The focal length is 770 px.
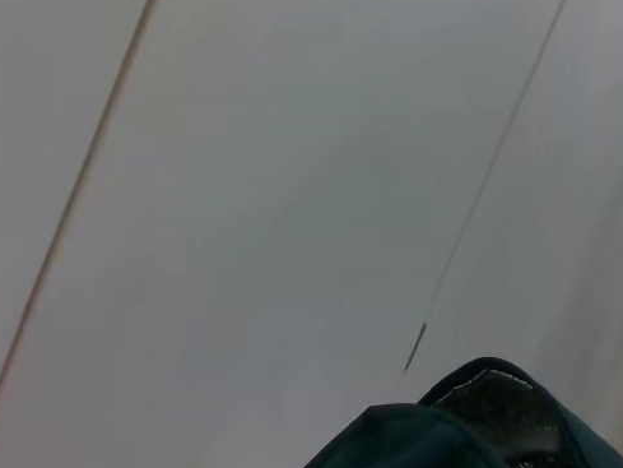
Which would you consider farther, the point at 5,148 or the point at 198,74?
the point at 198,74

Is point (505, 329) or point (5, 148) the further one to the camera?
point (505, 329)

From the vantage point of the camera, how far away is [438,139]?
1.795 ft

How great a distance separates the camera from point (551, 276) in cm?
81.1

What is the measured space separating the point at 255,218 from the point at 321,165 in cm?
5.6

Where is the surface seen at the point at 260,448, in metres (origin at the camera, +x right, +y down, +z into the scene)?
(-0.034, 0.144, 0.532)

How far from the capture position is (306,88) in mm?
426

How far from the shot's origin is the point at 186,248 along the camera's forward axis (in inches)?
16.05

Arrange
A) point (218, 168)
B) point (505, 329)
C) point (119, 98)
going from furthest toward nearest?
point (505, 329) → point (218, 168) → point (119, 98)

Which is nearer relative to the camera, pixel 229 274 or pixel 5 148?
pixel 5 148

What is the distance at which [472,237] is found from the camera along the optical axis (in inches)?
25.40

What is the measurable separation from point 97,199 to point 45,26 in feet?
0.27

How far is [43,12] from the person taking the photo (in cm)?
30.2

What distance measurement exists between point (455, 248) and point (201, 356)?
0.26 metres

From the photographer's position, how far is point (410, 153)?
52.8 cm

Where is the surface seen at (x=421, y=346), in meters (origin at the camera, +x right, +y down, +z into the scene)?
(0.092, 0.094, 0.652)

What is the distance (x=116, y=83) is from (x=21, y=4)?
5.4cm

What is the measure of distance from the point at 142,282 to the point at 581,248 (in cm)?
59.4

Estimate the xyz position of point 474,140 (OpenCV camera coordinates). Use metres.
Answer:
(0.124, -0.071, 0.587)

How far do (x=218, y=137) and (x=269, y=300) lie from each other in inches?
4.88

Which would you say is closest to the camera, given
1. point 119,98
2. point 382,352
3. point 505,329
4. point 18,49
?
point 18,49

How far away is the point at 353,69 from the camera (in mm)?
449

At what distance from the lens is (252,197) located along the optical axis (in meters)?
0.43
